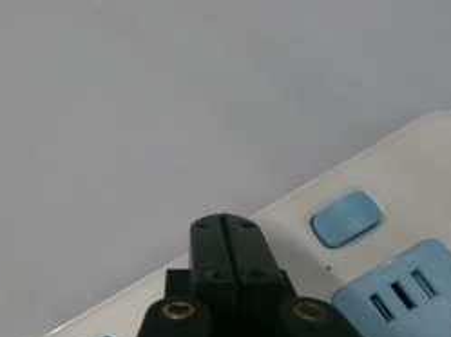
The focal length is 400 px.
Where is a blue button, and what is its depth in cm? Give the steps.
Pixel: (350, 216)
Edges: (317, 236), (373, 202)
Apparent size = √((373 − 317)² + (236 − 202)²) = 66 px
Real size ≈ 1.8 cm
Distance = focal length × real size ÷ apparent size = 400 × 1.8 ÷ 66 = 10.9 cm
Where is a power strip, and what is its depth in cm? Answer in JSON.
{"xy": [417, 238], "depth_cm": 10.6}
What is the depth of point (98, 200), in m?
0.163
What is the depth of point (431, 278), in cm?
10.2
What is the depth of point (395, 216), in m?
0.109
